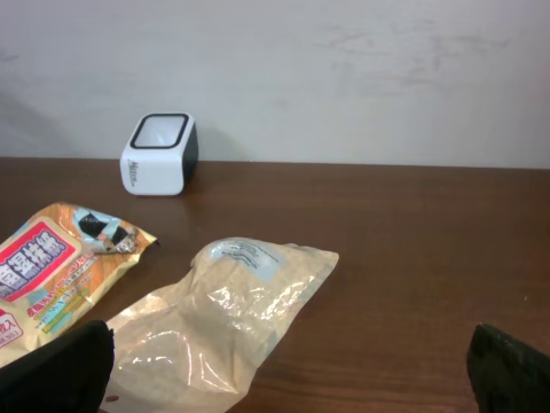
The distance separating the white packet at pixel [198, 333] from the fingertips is 21.5cm.
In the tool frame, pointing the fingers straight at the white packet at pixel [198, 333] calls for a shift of 7.1cm to the left and 13.9cm down.
